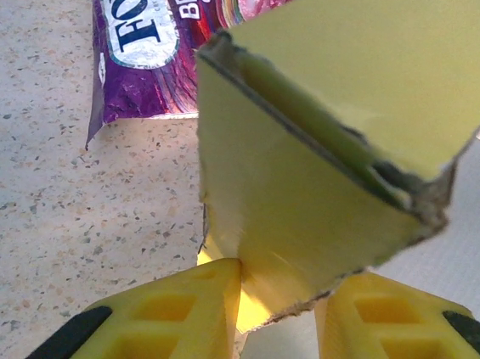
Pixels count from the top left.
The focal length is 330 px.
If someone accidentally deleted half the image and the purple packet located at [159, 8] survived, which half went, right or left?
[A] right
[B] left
A
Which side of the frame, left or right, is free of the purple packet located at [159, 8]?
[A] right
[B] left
A
